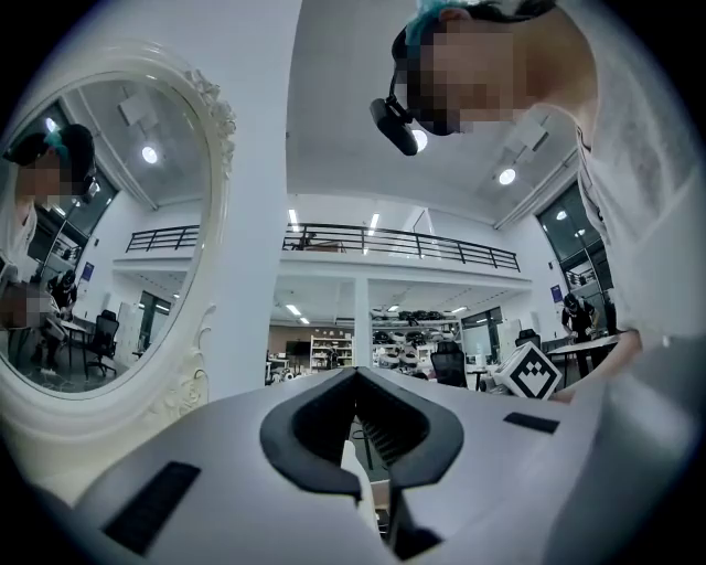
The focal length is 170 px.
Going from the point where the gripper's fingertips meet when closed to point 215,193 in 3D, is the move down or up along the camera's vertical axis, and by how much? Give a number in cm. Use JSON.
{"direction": "up", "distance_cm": 30.9}

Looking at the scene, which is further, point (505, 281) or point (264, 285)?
point (505, 281)

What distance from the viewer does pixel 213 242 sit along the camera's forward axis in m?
0.37

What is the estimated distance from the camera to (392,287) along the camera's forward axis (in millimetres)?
3468

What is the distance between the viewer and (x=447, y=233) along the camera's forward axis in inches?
161.81

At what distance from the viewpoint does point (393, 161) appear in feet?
11.27

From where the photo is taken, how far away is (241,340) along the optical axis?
56.0 cm

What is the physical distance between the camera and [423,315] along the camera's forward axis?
9.966 feet

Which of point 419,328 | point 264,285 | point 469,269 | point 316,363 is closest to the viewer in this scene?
point 264,285

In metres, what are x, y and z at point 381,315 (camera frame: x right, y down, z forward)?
(0.512, 0.534, 2.939)

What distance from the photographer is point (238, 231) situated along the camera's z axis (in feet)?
1.62

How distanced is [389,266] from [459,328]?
191.1 cm

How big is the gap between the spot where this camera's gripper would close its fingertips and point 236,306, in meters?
0.59

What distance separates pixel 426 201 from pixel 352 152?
7.896 feet

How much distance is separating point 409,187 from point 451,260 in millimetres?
2235

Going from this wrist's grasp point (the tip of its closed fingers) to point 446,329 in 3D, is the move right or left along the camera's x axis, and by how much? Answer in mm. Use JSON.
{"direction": "right", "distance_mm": 1863}

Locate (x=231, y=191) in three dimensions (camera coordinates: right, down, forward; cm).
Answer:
(-36.7, -28.5, 39.7)

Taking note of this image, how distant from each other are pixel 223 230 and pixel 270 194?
494 mm

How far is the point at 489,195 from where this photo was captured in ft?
12.56

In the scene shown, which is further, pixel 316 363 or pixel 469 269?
pixel 316 363

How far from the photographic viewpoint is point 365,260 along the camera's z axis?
3160 mm

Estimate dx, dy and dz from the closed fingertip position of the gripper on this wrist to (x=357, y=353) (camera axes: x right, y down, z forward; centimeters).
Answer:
(8.0, 107.8, 252.8)

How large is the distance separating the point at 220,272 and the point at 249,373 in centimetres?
49.7

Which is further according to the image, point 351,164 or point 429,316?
point 351,164

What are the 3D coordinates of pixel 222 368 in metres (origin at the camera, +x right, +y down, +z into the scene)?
(-0.407, 0.258, 0.410)

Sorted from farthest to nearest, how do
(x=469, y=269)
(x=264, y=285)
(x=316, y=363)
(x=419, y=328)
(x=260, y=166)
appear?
(x=316, y=363)
(x=469, y=269)
(x=419, y=328)
(x=264, y=285)
(x=260, y=166)

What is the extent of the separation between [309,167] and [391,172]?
6.695ft
